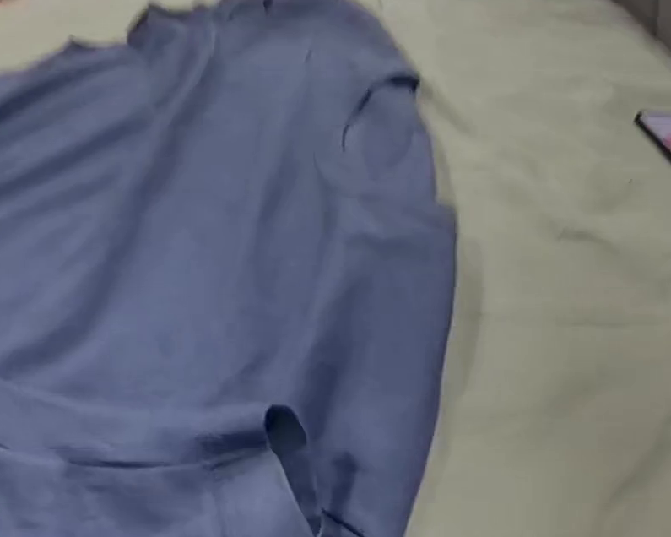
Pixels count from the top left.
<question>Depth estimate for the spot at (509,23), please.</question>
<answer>It's about 48.5 cm away.</answer>
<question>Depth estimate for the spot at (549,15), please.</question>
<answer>It's about 51.8 cm away.</answer>
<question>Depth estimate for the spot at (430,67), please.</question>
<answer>It's about 38.9 cm away.</answer>
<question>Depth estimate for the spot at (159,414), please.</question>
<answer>It's about 16.7 cm away.</answer>
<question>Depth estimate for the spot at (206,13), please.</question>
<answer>It's about 45.6 cm away.</answer>
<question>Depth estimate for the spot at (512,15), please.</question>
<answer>It's about 50.9 cm away.</answer>
